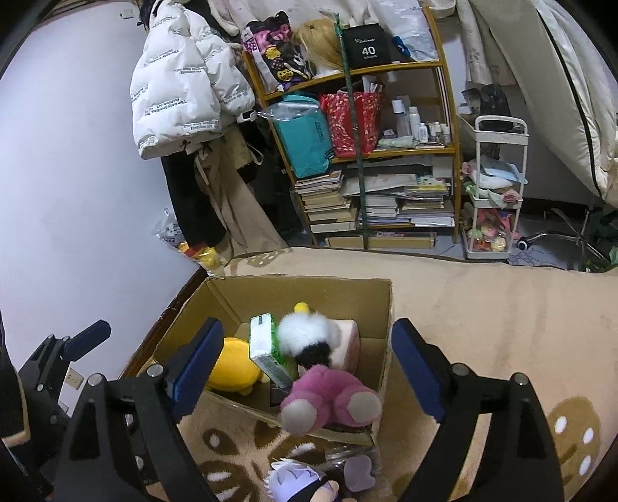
- how far behind pixel x=236, y=412, depth-wise, is pixel x=203, y=137?
- 48.3 centimetres
- Please determine whether pixel x=279, y=252 is closer to the camera than the blanket at x=483, y=308.
- No
- Which object lies further away from the lens, pixel x=315, y=245 or pixel x=346, y=345?
- Pixel x=315, y=245
- What is the distance between the camera and pixel x=230, y=185?
- 94.4 centimetres
